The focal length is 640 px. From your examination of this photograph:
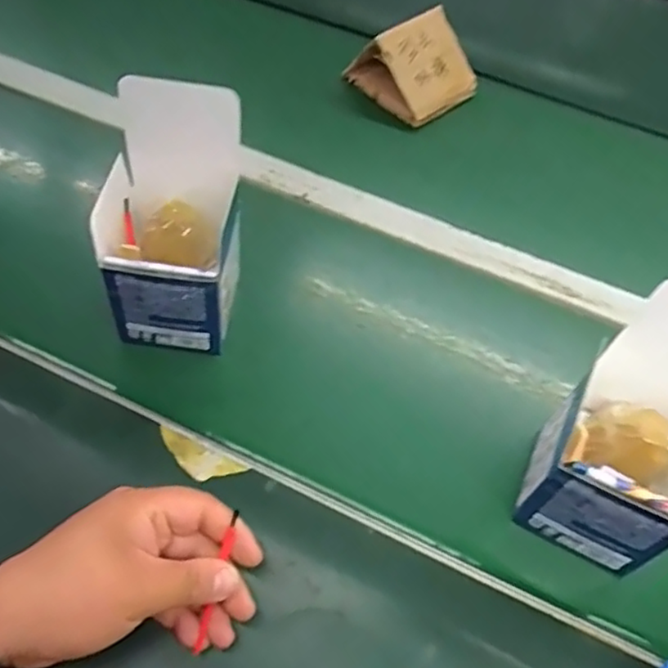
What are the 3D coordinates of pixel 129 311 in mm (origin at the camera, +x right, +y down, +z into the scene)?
(-150, -17, 468)

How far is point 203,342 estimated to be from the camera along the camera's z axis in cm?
49.5

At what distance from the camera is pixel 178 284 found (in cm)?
43.6

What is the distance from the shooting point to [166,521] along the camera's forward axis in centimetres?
36.7

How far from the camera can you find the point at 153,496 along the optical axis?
37.0cm

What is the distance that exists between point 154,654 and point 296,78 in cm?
77.7

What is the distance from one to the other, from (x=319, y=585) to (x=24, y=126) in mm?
539

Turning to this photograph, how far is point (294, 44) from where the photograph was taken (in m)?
0.85

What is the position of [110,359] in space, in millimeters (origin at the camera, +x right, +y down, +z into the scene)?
(-308, 34, 880)

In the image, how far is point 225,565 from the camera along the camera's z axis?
0.37 meters

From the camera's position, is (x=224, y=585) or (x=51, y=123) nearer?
(x=224, y=585)

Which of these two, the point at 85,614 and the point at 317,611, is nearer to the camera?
the point at 85,614

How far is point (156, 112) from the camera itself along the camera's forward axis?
1.372ft

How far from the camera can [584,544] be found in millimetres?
438

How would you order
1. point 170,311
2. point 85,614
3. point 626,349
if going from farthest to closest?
point 170,311 → point 626,349 → point 85,614

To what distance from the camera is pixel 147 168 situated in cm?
45.2

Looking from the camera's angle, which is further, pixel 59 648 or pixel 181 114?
pixel 181 114

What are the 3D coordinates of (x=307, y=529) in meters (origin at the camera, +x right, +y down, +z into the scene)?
(-0.019, 0.132, 0.444)

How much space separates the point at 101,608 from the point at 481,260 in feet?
1.39

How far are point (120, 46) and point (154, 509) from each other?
1011mm

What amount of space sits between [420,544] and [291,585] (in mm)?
89

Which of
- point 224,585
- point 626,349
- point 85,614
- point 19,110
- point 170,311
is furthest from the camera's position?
point 19,110

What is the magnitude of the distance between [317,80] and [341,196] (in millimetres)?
371
